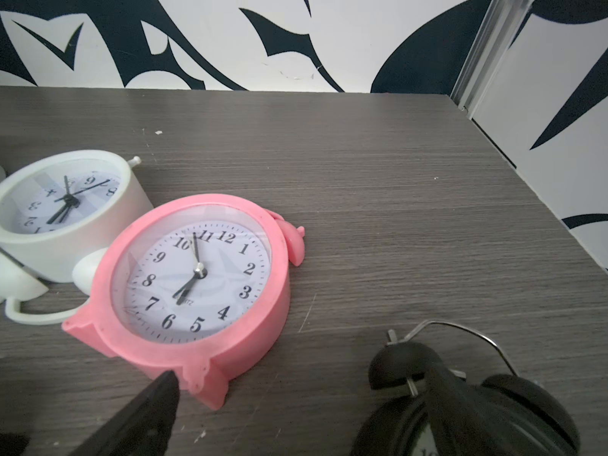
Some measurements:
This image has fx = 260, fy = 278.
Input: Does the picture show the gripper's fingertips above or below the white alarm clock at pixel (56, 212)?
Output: below
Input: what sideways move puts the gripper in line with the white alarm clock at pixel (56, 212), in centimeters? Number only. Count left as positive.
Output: 18
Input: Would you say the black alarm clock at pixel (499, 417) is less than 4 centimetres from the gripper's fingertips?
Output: no
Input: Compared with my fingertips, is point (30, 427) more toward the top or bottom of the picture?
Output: bottom
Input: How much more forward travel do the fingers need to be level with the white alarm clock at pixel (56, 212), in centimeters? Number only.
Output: 10
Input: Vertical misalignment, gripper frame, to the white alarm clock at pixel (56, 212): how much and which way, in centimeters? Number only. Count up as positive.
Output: 2
